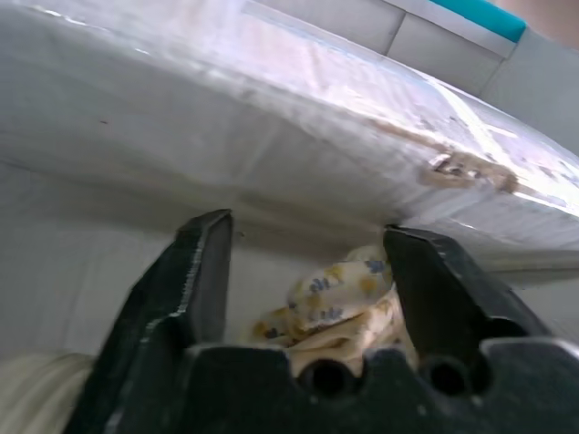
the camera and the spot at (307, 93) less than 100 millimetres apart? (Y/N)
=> Y
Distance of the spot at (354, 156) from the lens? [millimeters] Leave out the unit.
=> 75
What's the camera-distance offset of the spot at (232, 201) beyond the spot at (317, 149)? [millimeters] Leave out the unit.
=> 33
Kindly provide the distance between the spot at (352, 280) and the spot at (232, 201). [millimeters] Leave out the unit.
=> 41
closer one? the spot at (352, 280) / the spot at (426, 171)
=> spot at (426, 171)
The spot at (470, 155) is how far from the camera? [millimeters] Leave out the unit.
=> 78
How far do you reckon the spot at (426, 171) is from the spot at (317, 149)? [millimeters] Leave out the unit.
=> 25
